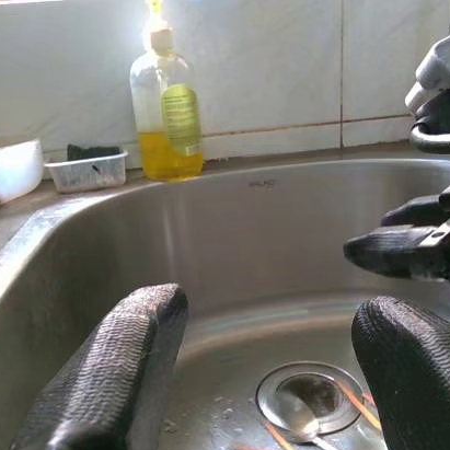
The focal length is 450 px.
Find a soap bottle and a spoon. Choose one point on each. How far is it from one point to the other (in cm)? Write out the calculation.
Soap bottle: at (165, 104), depth: about 46.6 cm
Spoon: at (297, 418), depth: about 43.3 cm
Gap in the image plane: about 34.3 cm
Depth gap = 46.6 - 43.3 = 3.3 cm
Distance = sqrt(gap in the image plane^2 + depth gap^2) = sqrt(34.3^2 + 3.3^2) = 34.5 cm
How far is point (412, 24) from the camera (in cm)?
53.7
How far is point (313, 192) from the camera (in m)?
0.529
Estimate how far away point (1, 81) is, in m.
0.496
